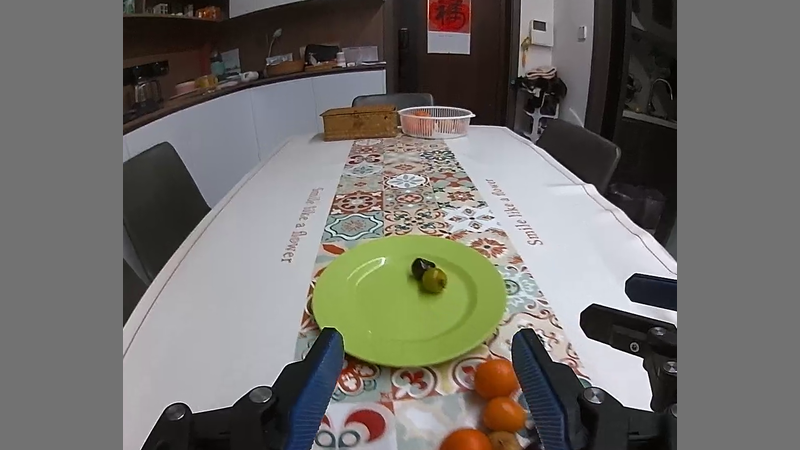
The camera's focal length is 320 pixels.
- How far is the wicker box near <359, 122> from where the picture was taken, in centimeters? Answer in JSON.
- {"value_cm": 103.7}
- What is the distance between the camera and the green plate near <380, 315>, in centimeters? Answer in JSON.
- {"value_cm": 34.0}
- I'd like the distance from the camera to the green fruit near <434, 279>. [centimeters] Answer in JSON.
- {"value_cm": 35.6}
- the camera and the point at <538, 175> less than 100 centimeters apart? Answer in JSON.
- {"value": true}
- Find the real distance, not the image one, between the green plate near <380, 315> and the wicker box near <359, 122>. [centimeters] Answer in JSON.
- {"value_cm": 83.6}
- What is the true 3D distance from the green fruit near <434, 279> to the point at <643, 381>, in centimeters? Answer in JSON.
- {"value_cm": 26.5}
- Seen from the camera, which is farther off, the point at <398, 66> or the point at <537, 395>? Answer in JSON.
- {"value": "point at <398, 66>"}
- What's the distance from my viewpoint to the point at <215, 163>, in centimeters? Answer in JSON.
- {"value_cm": 138.1}
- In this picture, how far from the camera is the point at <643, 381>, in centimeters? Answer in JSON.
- {"value_cm": 22.4}
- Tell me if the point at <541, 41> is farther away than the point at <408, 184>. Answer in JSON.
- {"value": true}
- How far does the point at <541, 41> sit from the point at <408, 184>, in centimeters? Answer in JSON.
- {"value_cm": 209.8}
